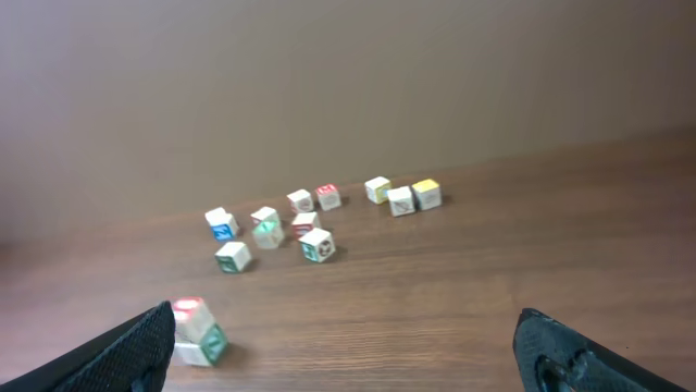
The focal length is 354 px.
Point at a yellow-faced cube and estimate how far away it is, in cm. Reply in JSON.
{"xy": [426, 193], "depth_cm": 49.2}
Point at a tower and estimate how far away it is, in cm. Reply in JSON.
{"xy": [194, 329], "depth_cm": 32.6}
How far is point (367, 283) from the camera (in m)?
0.390
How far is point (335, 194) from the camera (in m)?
0.571
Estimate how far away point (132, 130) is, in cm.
65.5
